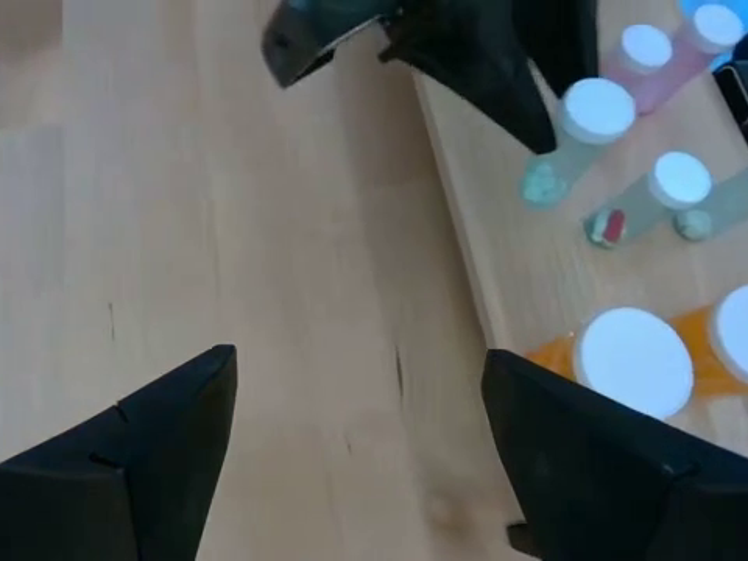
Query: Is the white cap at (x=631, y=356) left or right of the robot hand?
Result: Right
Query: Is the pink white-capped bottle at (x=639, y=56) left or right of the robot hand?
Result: Right
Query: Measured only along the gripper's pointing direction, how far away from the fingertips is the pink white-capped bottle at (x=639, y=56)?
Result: About 180 millimeters
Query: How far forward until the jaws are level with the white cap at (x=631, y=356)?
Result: About 80 millimeters
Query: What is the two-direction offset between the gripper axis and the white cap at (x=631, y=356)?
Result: 114 millimeters to the right, 38 millimeters down
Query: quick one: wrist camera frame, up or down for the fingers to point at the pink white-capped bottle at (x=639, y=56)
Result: Up
